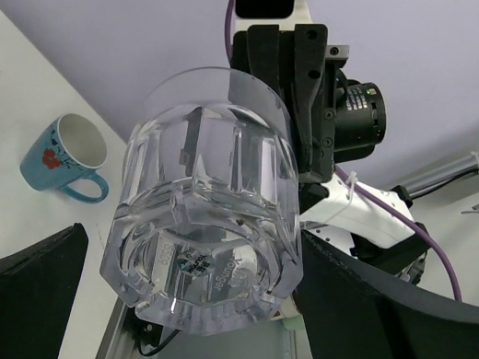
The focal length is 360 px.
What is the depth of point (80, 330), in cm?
46.4
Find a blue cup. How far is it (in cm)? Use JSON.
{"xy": [53, 157], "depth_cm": 44.5}
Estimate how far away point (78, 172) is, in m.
0.464
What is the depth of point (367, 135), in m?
0.304
